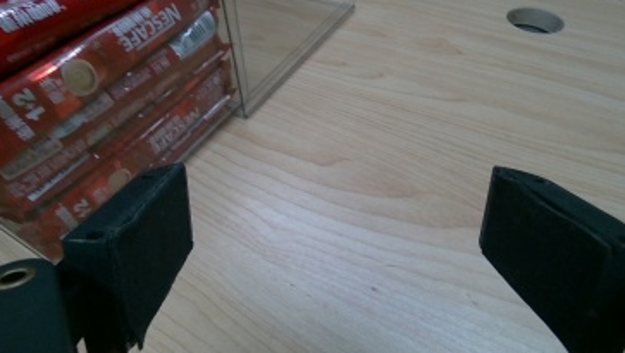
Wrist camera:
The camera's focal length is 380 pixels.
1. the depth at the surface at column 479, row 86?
287 mm.
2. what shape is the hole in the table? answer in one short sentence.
the hole is round.
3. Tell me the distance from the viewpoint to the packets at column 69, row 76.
150 mm.
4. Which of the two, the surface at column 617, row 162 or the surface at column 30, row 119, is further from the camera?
The surface at column 617, row 162.
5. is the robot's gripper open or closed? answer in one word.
open
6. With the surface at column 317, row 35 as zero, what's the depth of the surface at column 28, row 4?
-181 mm.
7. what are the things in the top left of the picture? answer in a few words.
red nescafe packets
